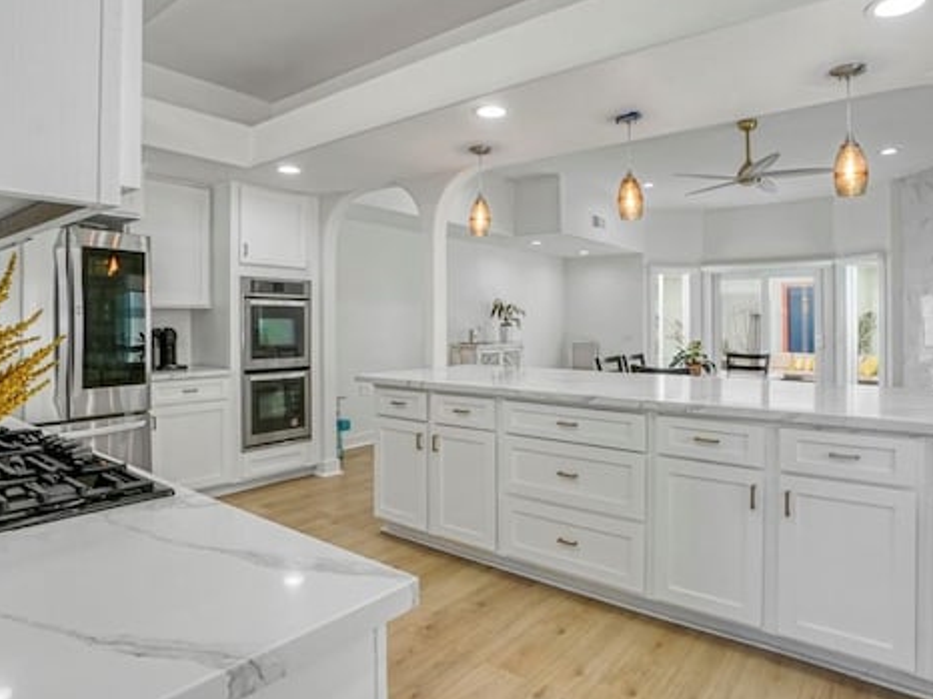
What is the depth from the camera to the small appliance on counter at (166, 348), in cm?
424.6
